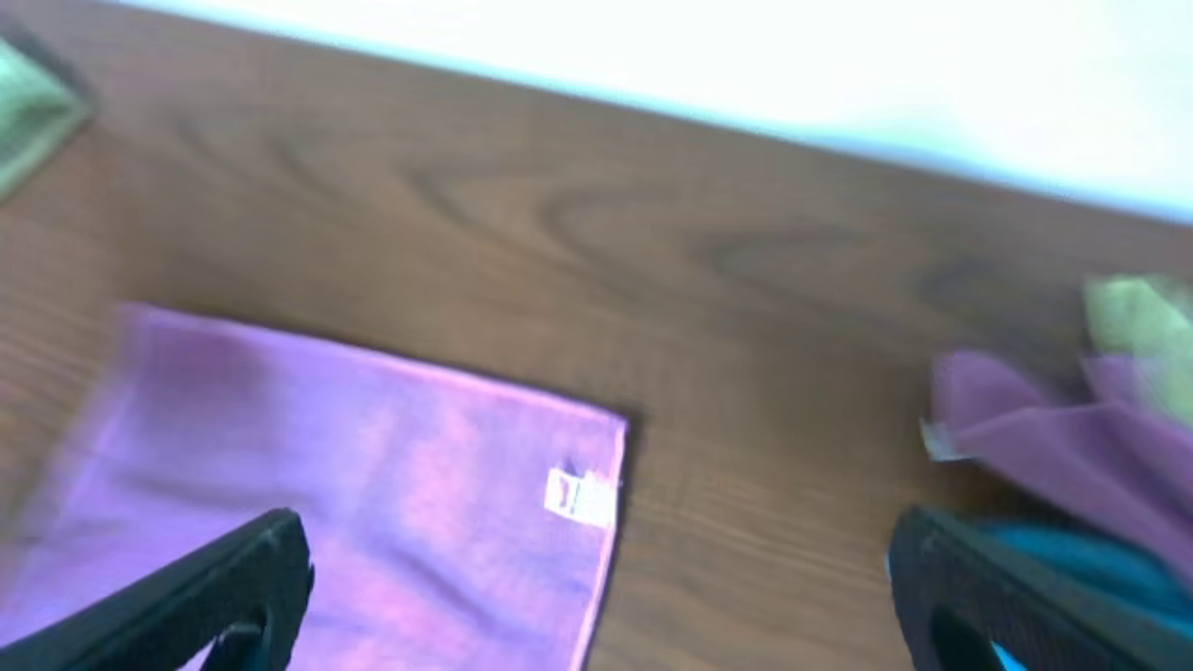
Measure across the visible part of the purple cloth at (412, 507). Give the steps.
Actual size ≈ 32.9 cm
Endpoints: (51, 471), (613, 528)
Size in the image = √((613 - 51)² + (528 - 471)²) = 565 px
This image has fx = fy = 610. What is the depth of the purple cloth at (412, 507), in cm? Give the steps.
Distance = focal length · actual size / size in the image = 610 · 32.9 / 565 = 35.5 cm
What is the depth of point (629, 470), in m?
0.339
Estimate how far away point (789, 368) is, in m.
0.358
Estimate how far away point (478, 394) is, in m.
0.359
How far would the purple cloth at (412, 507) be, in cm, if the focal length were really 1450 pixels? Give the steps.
Distance = focal length · actual size / size in the image = 1450 · 32.9 / 565 = 84.4 cm
